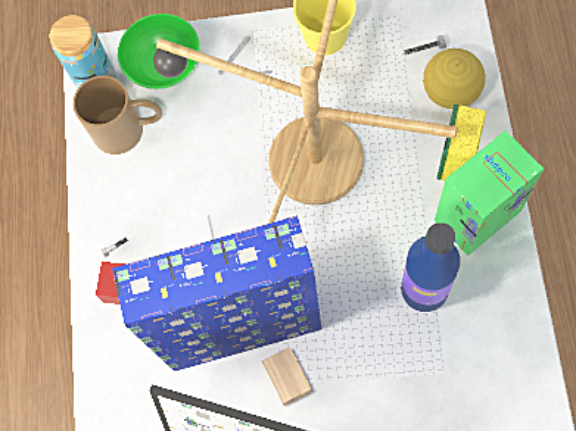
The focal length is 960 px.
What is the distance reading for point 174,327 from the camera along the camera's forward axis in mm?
1005

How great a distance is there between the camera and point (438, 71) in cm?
125.1

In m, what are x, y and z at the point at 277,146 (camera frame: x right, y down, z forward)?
(-0.014, -0.093, 1.290)

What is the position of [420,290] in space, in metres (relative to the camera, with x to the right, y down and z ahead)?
(0.154, 0.087, 1.127)

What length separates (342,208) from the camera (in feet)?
4.174

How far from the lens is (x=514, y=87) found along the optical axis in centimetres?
226.4

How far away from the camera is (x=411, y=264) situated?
109.1cm

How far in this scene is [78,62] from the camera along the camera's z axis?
4.080 feet

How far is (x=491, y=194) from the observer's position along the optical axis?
1.101 meters

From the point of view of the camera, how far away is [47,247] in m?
2.208

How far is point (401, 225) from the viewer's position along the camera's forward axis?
49.60 inches

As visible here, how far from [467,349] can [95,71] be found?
0.607m

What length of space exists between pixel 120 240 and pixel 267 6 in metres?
1.247

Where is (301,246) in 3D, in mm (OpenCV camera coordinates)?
(13, 31, 957)
